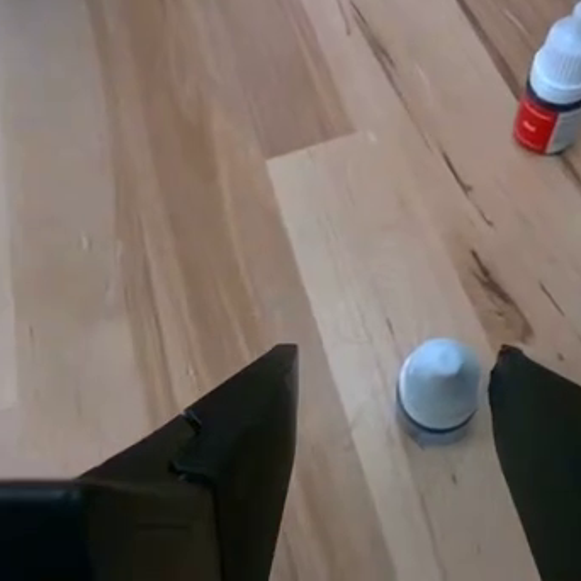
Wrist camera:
Seen from the wrist camera, the red label seen at (535, 128) is offset from the fingertips by 4 cm right.
The distance from the camera to the red label seen at (535, 128) is 17 cm.
The distance from the fingertips to the small white-capped bottle seen at (435, 388) is 1 cm.
